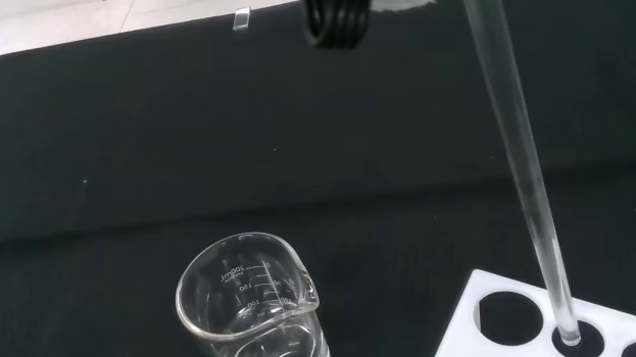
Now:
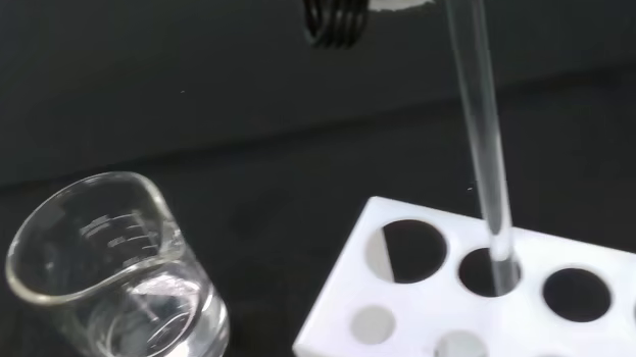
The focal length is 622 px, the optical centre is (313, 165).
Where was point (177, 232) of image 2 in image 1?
[311, 286]
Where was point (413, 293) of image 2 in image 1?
[518, 354]
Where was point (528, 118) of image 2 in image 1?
[591, 199]
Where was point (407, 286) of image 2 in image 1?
[512, 348]
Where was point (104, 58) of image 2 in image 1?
[203, 114]
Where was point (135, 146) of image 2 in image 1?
[236, 197]
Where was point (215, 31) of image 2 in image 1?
[303, 96]
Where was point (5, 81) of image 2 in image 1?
[114, 128]
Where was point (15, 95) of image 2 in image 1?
[125, 142]
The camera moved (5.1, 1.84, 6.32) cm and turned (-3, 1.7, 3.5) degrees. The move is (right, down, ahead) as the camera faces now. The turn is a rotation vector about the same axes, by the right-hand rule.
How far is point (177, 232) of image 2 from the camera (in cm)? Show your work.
Same point in image 1: (311, 286)
Lens distortion: small
Corrected for the turn = (311, 286) rotated by (3, -1.7, -3.5) degrees = (299, 253)
Parallax in x = 299 - 177 = 122 px
Pixels from centre = 299 - 313 = -14 px
Depth = (focal length × move right - pixels from centre × move ahead) / parallax = (622 × 5.1 - (-14) × 6.32) / 122 = (3172.2 - (-88.48)) / 122 = 3260.68 / 122 = 26.7 cm
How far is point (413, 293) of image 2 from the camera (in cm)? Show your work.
Same point in image 1: (518, 354)
Lens distortion: small
Corrected for the turn = (518, 354) rotated by (3, -1.7, -3.5) degrees = (505, 305)
Parallax in x = 505 - 413 = 92 px
Pixels from centre = 505 - 313 = 192 px
Depth = (focal length × move right - pixels from centre × move ahead) / parallax = (622 × 5.1 - 192 × 6.32) / 92 = (3172.2 - 1213.44) / 92 = 1958.76 / 92 = 21.3 cm
